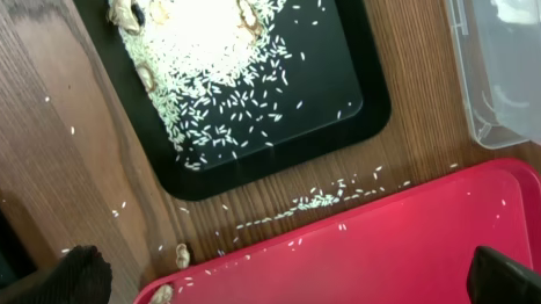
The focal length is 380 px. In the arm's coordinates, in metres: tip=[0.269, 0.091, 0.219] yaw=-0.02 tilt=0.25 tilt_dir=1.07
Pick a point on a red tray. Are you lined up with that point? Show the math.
Red tray: pixel (356, 277)
Going straight down, the gripper lands at: (256, 109)
Offset right in the image ≈ 0.096 m
Offset up in the image ≈ -0.170 m
Image right, in the arm's axes = (cos(yaw), sin(yaw)) = (cos(-0.02), sin(-0.02)) = (1.000, -0.020)
Image up, in the arm's axes = (-sin(yaw), cos(yaw)) = (0.020, 1.000)
Move = offset right * image right + offset up * image up = 0.096 * (1.000, -0.020) + (-0.170) * (0.020, 1.000) = (0.093, -0.172) m
Goal = tip + move = (0.269, 0.091) + (0.093, -0.172) = (0.362, -0.081) m
Distance to move = sqrt(0.093^2 + (-0.172)^2) = 0.196 m
Lined up (within 0.02 m)? 0.196 >= 0.02, so no
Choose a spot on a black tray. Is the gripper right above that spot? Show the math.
Black tray: pixel (336, 80)
Going straight down, the gripper lands at: (256, 109)
Offset right in the image ≈ 0.068 m
Offset up in the image ≈ 0.024 m
Image right, in the arm's axes = (cos(yaw), sin(yaw)) = (cos(-0.02), sin(-0.02)) = (1.000, -0.020)
Image up, in the arm's axes = (-sin(yaw), cos(yaw)) = (0.020, 1.000)
Move = offset right * image right + offset up * image up = 0.068 * (1.000, -0.020) + 0.024 * (0.020, 1.000) = (0.068, 0.023) m
Goal = tip + move = (0.269, 0.091) + (0.068, 0.023) = (0.337, 0.114) m
Distance to move = sqrt(0.068^2 + 0.023^2) = 0.072 m
Lined up (within 0.02 m)? 0.072 >= 0.02, so no
